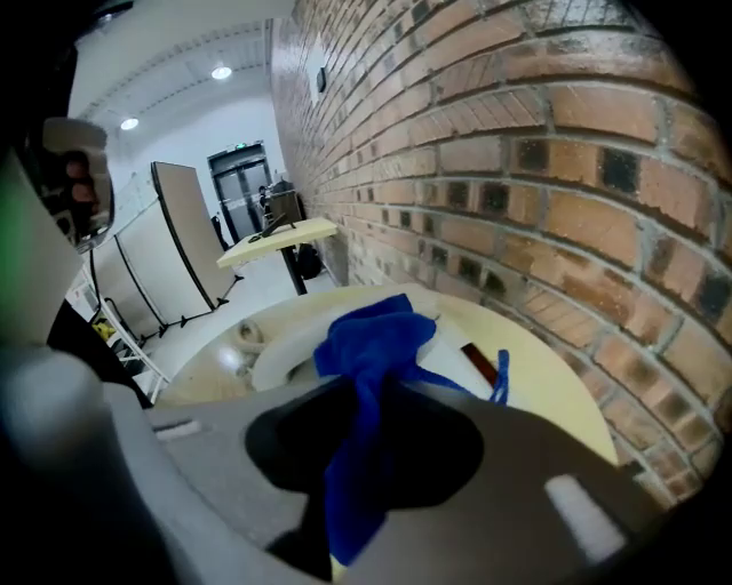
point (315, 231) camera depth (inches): 31.9
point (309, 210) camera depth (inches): 77.1
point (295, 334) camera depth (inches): 6.1
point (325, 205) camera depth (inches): 43.7
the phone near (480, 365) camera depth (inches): 4.2
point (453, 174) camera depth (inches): 9.2
